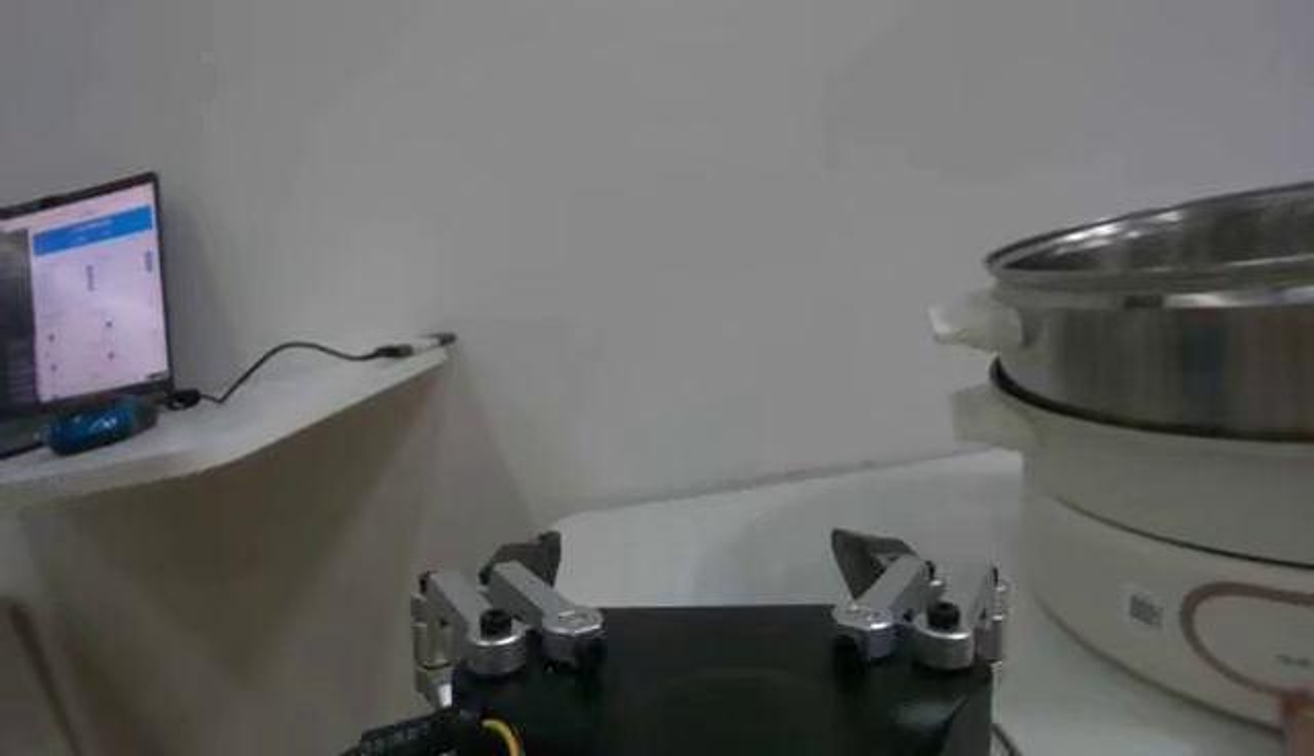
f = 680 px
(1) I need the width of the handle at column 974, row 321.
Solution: 49 mm.
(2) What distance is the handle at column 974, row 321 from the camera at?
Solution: 380 mm.
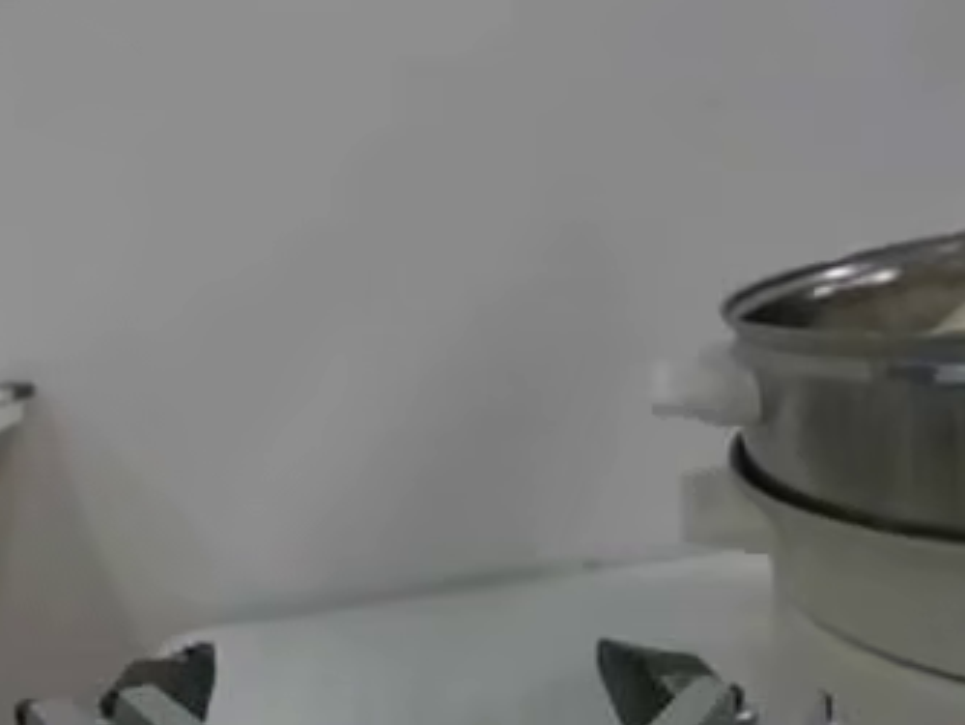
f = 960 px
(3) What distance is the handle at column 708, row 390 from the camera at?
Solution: 416 mm.
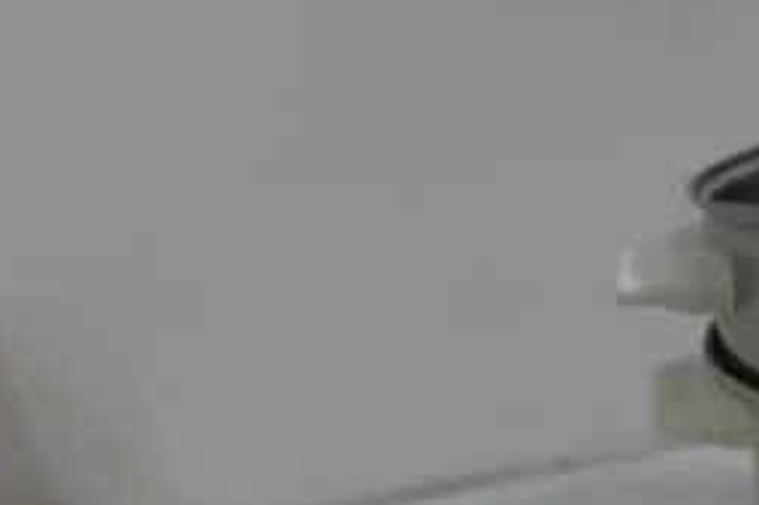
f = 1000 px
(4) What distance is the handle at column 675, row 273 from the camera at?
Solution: 407 mm.
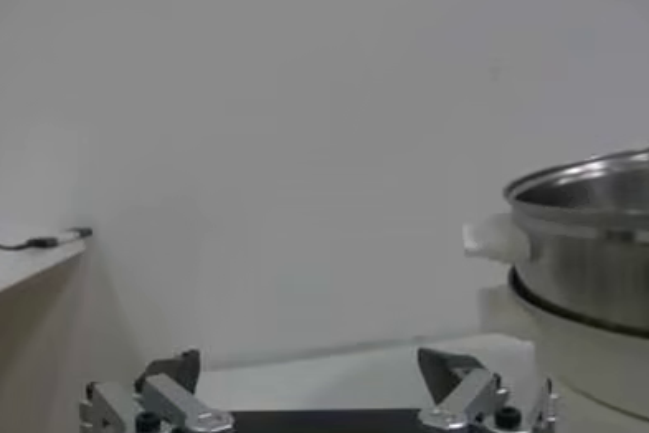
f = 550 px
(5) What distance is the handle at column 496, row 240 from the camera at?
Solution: 395 mm.
